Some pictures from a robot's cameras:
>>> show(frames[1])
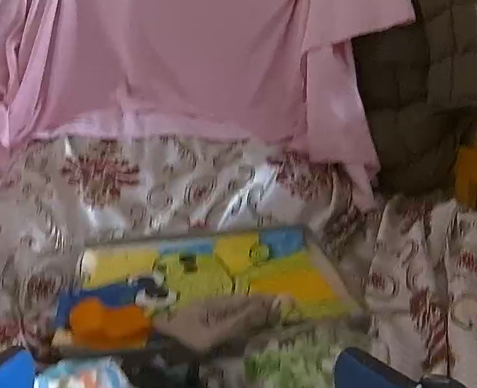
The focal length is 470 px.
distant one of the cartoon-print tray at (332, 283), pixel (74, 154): pixel (74, 154)
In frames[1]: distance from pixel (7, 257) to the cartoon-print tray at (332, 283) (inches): 18.9
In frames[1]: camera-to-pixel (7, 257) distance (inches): 25.5
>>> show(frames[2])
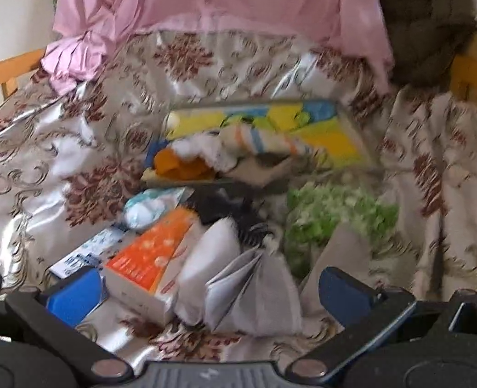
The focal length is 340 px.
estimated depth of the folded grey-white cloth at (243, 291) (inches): 11.8
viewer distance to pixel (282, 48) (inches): 30.0
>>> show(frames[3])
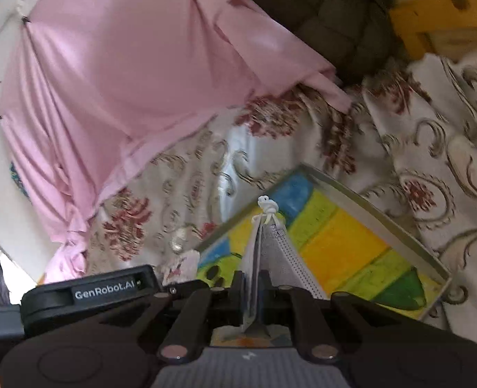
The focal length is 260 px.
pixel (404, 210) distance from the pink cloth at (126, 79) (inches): 33.0
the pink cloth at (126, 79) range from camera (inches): 28.8
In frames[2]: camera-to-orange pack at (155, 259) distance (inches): 12.8
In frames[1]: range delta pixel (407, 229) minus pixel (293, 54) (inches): -16.3
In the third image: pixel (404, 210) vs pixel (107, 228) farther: pixel (107, 228)
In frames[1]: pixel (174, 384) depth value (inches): 15.7
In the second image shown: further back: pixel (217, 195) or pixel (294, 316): pixel (217, 195)
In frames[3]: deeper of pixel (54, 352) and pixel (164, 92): pixel (164, 92)
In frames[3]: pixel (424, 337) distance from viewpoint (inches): 1.9
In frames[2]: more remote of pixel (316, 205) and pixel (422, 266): pixel (316, 205)
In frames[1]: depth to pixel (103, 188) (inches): 31.9
